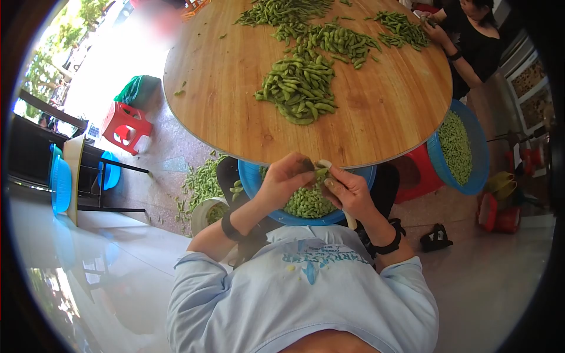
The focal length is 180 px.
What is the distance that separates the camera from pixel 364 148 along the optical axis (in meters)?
0.37

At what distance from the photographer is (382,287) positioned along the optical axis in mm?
205

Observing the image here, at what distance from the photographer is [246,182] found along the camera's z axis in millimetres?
526

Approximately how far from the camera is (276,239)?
0.43m

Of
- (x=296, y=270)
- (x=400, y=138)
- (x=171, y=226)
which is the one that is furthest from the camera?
(x=171, y=226)

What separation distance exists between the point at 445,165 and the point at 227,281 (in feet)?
2.40

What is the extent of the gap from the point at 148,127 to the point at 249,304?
178.6 cm

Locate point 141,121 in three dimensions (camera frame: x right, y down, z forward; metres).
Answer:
(-1.329, -0.455, 1.233)

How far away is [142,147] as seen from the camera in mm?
1306

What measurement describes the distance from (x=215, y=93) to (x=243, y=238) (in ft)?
1.71

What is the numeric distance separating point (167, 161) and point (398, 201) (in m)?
1.68

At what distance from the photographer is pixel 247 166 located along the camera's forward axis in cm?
54.3

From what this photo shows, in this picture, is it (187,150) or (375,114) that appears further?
(187,150)

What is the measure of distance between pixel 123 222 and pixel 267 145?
1836 mm

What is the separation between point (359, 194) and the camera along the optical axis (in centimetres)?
29.2

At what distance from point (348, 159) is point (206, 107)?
383mm

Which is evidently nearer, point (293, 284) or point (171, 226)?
point (293, 284)

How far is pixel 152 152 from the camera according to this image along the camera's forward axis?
4.292ft

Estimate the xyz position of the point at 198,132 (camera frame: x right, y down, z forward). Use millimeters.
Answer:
(-226, -98, 422)

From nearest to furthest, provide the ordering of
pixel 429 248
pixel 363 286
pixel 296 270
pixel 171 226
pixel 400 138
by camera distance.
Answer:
1. pixel 363 286
2. pixel 296 270
3. pixel 400 138
4. pixel 429 248
5. pixel 171 226

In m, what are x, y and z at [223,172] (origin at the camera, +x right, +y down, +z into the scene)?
(-0.212, 0.007, 0.600)

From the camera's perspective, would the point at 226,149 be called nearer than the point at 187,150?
Yes

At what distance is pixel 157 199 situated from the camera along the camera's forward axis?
1.22 meters
